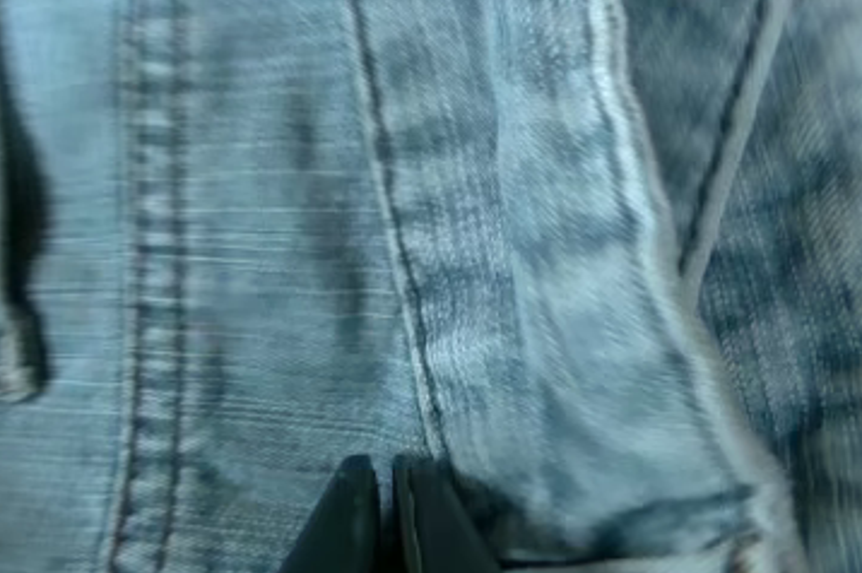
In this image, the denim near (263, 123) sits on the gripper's left.
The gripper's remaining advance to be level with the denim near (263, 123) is 4.5 centimetres.
